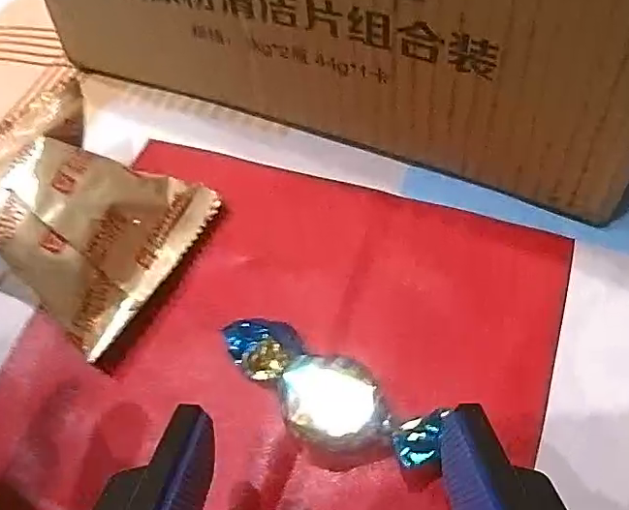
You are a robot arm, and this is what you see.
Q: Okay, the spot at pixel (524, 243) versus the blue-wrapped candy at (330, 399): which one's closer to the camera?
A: the blue-wrapped candy at (330, 399)
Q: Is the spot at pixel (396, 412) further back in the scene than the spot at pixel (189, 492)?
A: yes
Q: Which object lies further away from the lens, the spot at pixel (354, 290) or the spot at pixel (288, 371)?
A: the spot at pixel (354, 290)
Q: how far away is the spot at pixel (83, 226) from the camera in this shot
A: 17 centimetres
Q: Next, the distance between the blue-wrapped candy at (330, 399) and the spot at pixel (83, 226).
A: 9 centimetres
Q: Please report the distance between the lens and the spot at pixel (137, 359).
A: 17 centimetres
